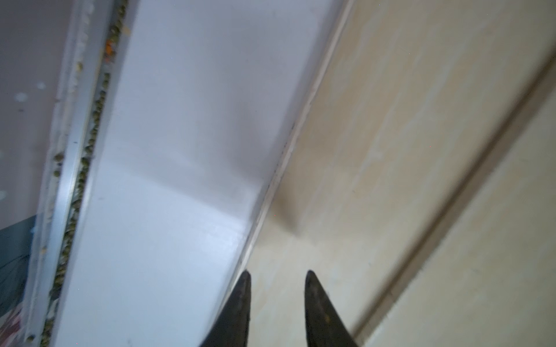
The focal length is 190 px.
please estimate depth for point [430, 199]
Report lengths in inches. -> Point [430, 199] sits about 5 in away.
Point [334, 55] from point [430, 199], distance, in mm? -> roughly 96 mm
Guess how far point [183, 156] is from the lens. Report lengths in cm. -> Close to 11 cm.
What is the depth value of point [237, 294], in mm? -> It's roughly 78 mm from the lens.
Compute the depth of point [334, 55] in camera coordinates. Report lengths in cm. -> I'd say 10 cm.
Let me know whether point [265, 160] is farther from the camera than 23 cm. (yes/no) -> No.
